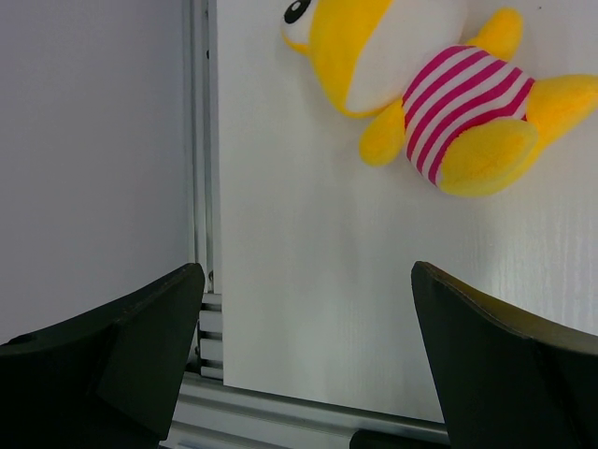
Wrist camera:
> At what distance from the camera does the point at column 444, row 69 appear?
21.4 cm.
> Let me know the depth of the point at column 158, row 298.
10.6 cm.
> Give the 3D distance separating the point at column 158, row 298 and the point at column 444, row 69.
20.1 cm.
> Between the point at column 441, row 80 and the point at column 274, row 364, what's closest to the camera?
The point at column 441, row 80.
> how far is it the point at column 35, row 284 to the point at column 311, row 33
26.7 cm.
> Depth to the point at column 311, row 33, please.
24.3 cm.
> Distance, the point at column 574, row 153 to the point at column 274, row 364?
28.5 cm.
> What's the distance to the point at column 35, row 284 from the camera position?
26.5 cm.
